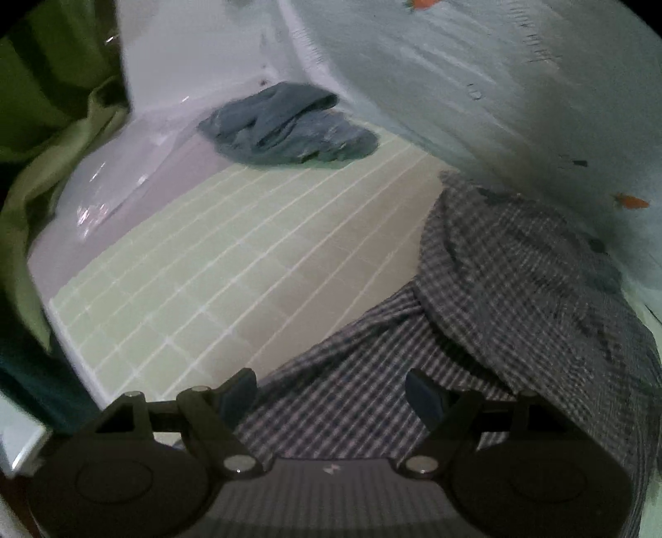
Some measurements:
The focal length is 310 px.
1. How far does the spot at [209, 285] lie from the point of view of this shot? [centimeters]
31.2 centimeters
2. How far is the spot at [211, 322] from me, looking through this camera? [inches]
11.3 inches
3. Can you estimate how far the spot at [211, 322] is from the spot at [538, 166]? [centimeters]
55.0 centimeters
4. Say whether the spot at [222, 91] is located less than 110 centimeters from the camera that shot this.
yes
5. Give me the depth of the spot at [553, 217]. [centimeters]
41.1 centimeters
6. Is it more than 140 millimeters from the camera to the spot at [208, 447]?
no
